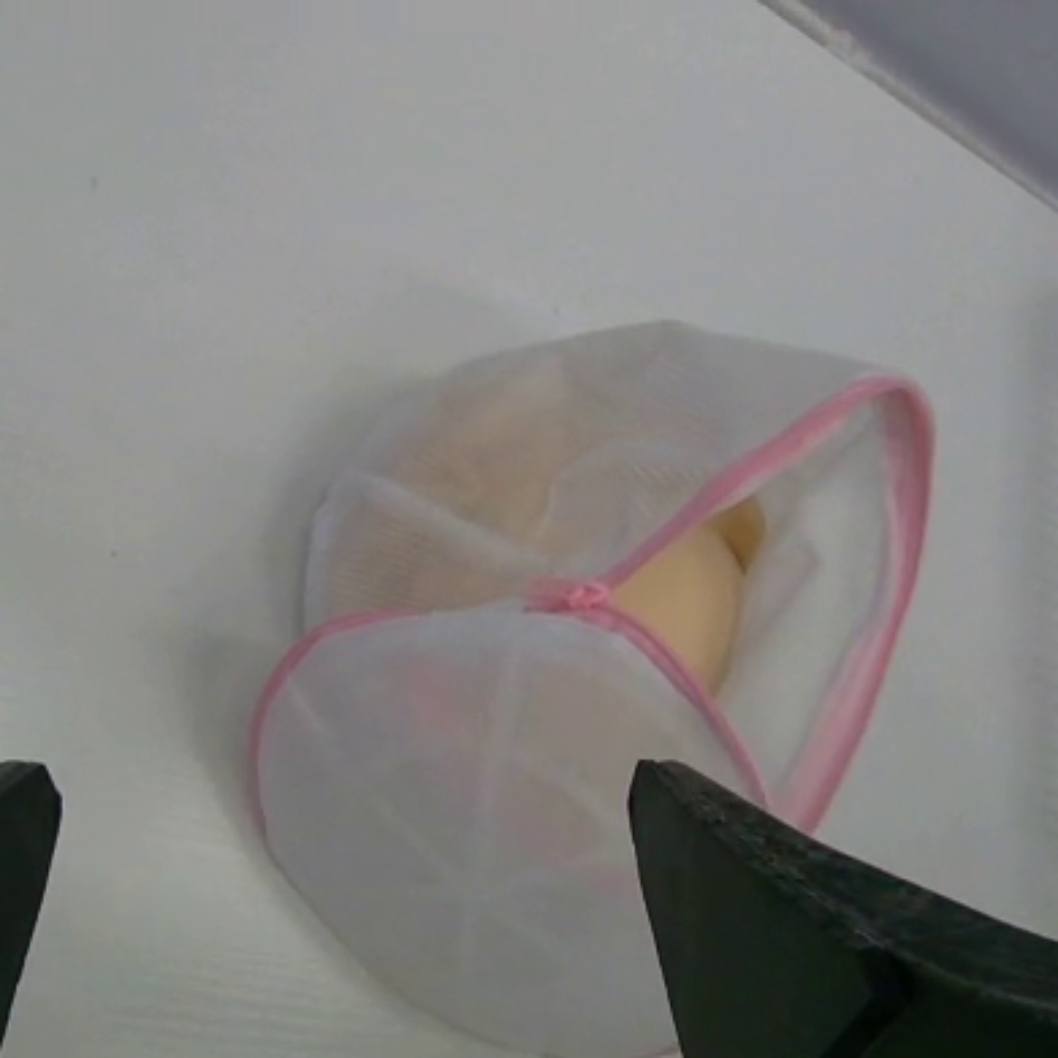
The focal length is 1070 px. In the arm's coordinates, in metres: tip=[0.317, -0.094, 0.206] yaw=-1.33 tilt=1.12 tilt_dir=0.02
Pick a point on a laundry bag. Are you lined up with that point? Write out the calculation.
Laundry bag: pixel (630, 543)
Going straight down, the gripper lands at: (94, 825)
Gap right in the image ≈ 0.116 m
Gap up in the image ≈ 0.071 m
Image right, in the arm's axes = (cos(yaw), sin(yaw)) = (cos(-1.33), sin(-1.33)) = (0.238, -0.971)
Image up, in the arm's axes = (-sin(yaw), cos(yaw)) = (0.971, 0.238)
Move = gap right × image right + gap up × image up = 0.116 × (0.238, -0.971) + 0.071 × (0.971, 0.238) = (0.097, -0.096) m
Target = tip + move = (0.317, -0.094) + (0.097, -0.096) = (0.414, -0.190) m
Distance to move = √(0.097² + (-0.096)²) = 0.136 m
Lined up (within 0.02 m)? 0.136 ≥ 0.02, so no
